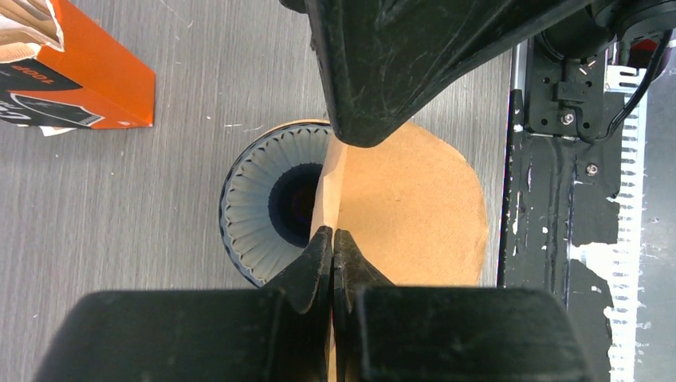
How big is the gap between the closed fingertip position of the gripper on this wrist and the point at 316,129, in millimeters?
64

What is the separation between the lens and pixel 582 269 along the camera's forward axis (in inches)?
12.77

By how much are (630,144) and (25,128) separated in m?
0.591

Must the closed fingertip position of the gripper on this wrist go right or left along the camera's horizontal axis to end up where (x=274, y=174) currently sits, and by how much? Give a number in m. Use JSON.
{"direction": "left", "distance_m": 0.036}

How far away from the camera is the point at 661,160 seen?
13.00 inches

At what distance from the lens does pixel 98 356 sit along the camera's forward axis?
0.099 feet

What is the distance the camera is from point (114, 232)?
330 millimetres

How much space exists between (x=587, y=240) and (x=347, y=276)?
0.334m

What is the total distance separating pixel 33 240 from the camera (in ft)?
1.082

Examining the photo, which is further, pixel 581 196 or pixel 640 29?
pixel 581 196

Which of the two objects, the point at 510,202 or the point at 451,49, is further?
the point at 510,202

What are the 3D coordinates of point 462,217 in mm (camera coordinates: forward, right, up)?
(143, 52, -10)

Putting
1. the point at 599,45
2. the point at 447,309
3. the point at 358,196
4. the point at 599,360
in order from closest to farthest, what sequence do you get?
1. the point at 447,309
2. the point at 358,196
3. the point at 599,45
4. the point at 599,360

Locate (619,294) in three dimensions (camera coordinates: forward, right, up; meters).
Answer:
(0.324, 0.268, -0.097)

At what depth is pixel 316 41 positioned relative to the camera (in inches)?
2.43

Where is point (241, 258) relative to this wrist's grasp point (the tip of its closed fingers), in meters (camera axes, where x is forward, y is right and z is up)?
(0.030, -0.048, -0.016)

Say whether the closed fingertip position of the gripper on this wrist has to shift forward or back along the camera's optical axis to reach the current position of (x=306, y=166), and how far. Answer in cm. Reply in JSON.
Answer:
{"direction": "forward", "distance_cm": 7.6}

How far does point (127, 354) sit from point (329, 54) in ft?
0.172

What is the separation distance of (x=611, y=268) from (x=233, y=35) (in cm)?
42.9

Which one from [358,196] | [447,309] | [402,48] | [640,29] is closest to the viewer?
[447,309]

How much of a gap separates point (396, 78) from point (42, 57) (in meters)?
0.240

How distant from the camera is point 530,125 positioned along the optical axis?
0.326 m

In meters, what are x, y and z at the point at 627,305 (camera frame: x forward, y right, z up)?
(0.323, 0.275, -0.107)

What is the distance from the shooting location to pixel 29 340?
0.326m

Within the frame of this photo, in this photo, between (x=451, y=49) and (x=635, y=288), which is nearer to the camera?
(x=451, y=49)

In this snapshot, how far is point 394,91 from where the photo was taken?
0.243ft

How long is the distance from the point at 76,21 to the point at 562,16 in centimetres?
28.5
